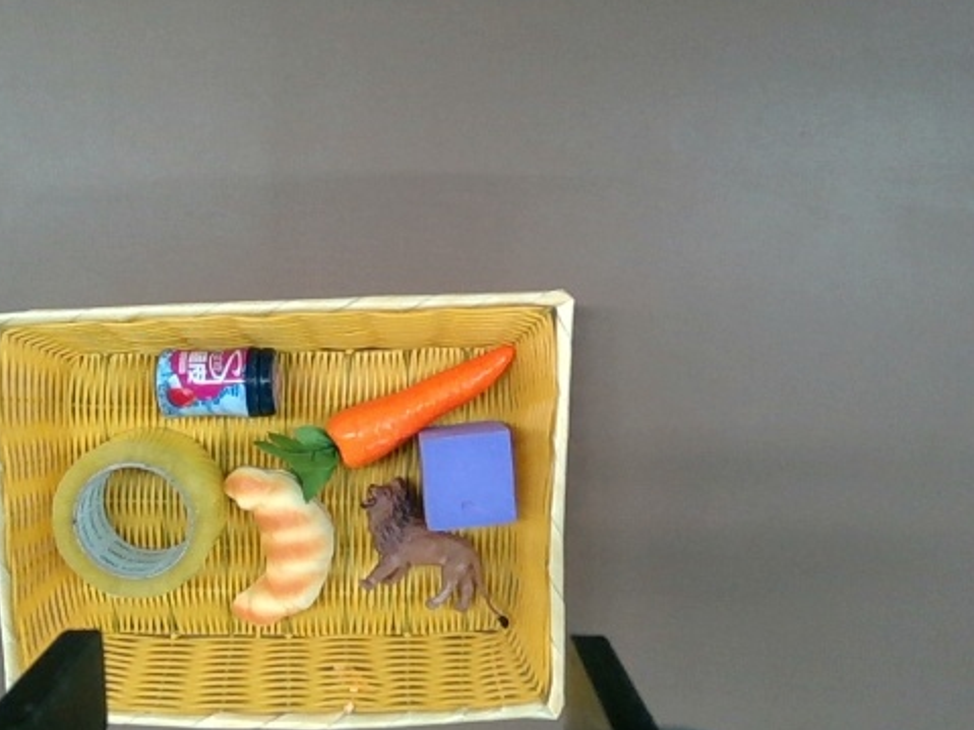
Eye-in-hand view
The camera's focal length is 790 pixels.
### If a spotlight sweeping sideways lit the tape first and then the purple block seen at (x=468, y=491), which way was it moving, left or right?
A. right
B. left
A

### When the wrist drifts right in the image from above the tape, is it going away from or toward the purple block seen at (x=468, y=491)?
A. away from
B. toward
B

